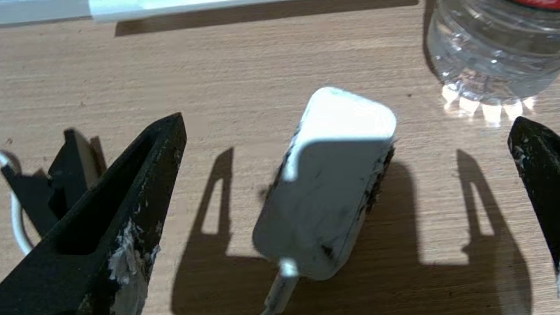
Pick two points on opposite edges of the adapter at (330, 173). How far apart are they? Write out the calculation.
Real span ≈ 5.2 cm
Edges: (292, 260), (365, 98)
Span in the image = √((365 - 292)² + (260 - 98)²) = 178 px
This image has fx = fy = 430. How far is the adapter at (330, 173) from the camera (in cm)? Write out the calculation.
Depth = focal length × real span / span in the image = 430 × 5.2 / 178 = 12.6 cm
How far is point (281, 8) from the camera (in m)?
0.23
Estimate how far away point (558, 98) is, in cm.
20.0
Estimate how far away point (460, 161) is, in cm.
18.3
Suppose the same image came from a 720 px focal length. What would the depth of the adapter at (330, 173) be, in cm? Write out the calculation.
Depth = focal length × real span / span in the image = 720 × 5.2 / 178 = 21.0 cm
